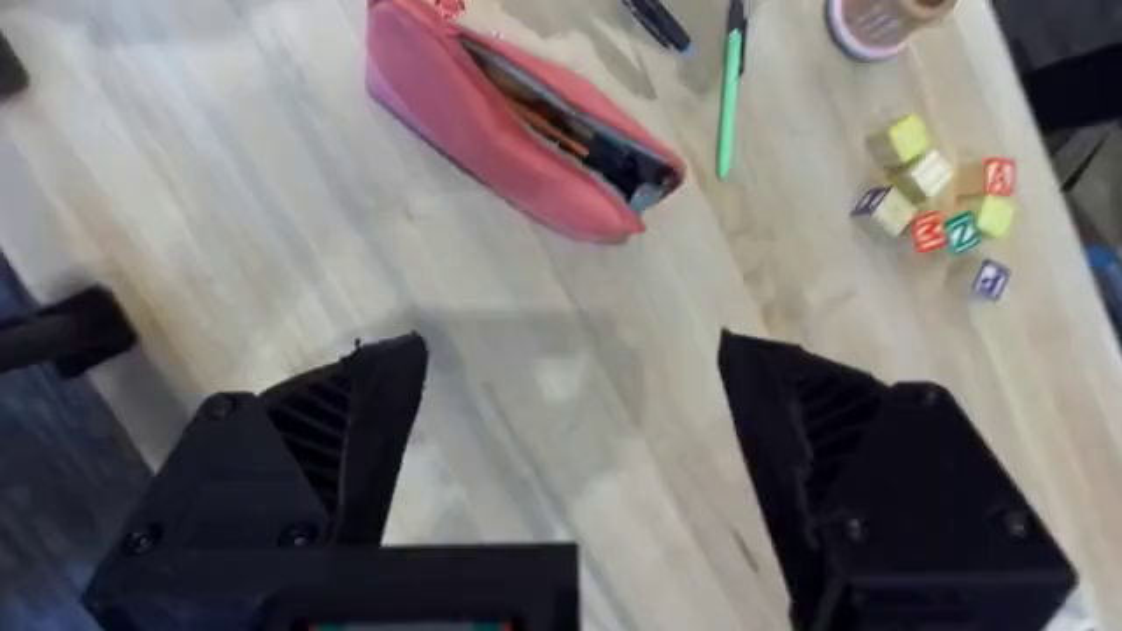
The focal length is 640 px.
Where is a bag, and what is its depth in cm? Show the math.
Position in the image: (518, 123)
Edges: (467, 171), (547, 60)
Size in pixels = √((547 - 467)² + (171 - 60)²) = 137 px
Actual size ≈ 9.0 cm
Distance from the camera = focal length × actual size / size in pixels = 640 × 9.0 / 137 = 42.0 cm
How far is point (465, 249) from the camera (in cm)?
47.6
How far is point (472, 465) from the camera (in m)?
0.488
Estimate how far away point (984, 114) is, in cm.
56.3
